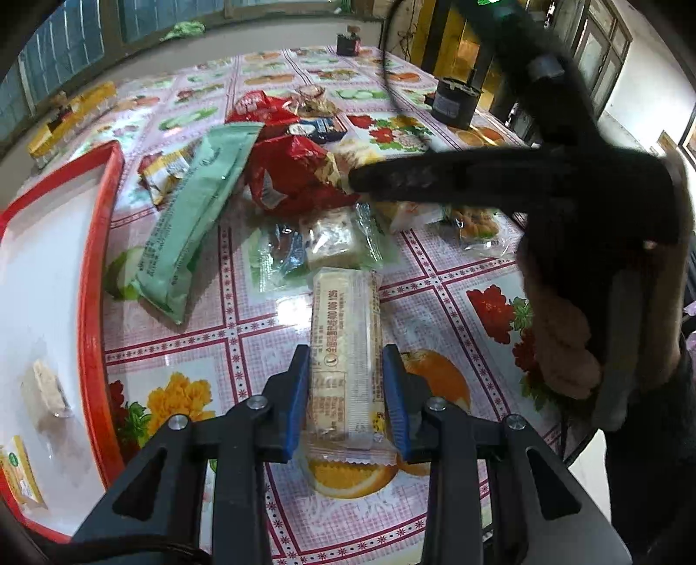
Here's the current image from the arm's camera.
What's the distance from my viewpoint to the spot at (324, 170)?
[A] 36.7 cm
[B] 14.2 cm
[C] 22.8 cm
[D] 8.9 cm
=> B
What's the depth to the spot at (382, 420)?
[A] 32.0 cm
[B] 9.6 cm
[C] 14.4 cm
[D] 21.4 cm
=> B
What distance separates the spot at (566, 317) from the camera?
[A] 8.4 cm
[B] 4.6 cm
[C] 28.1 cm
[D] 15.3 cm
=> A
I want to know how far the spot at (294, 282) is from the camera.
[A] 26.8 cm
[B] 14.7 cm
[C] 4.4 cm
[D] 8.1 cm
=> B
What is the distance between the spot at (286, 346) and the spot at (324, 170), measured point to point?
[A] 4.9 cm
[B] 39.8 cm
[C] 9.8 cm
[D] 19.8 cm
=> C
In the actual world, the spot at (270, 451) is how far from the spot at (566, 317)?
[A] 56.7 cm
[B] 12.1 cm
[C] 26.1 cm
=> B
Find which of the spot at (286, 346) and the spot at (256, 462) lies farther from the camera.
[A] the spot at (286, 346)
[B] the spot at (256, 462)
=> A
